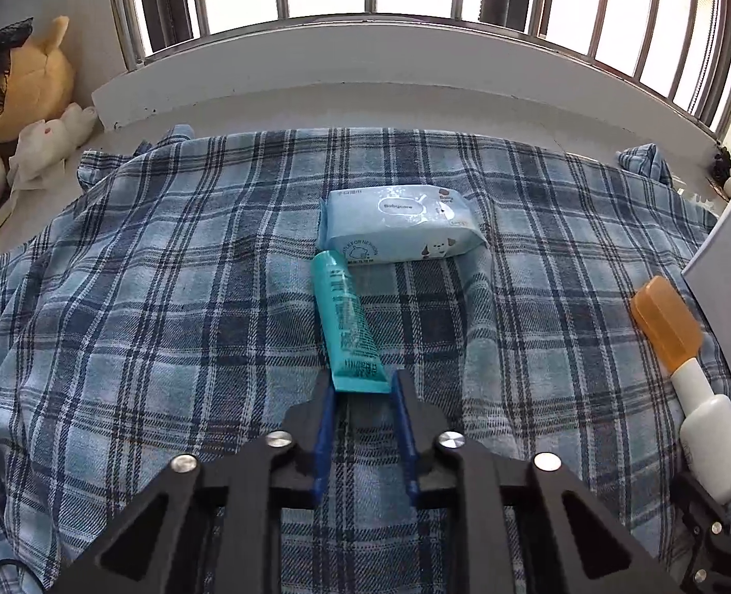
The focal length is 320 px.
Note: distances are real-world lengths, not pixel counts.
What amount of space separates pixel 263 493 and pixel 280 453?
0.01m

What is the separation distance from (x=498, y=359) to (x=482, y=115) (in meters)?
0.29

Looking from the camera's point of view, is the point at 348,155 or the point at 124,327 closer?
the point at 124,327

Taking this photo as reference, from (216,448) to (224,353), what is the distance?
45mm

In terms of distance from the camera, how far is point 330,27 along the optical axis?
284mm

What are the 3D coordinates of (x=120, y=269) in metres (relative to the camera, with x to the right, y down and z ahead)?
(-0.158, -0.018, 0.160)

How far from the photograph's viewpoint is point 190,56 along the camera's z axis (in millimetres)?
288

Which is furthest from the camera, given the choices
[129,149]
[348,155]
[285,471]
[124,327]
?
[129,149]

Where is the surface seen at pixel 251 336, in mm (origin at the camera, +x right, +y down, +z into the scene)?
(-53, 19, 141)

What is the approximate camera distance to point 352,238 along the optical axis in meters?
0.15

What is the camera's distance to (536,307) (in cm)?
15.0

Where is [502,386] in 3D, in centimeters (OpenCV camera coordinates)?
(6.0, 3.9, 12.6)

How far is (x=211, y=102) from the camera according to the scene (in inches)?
13.44

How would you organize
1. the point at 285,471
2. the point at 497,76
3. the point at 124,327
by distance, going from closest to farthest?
the point at 285,471 < the point at 124,327 < the point at 497,76

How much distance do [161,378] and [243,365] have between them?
4.5cm

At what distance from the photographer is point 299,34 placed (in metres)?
0.29

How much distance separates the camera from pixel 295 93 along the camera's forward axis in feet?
1.09

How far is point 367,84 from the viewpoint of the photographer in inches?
13.44

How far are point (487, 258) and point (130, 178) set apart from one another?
273 millimetres

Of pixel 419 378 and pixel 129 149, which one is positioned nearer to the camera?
pixel 419 378

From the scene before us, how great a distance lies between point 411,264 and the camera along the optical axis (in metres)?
0.17

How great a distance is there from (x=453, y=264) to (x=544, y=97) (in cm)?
38.8

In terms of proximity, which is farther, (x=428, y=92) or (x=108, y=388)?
(x=428, y=92)
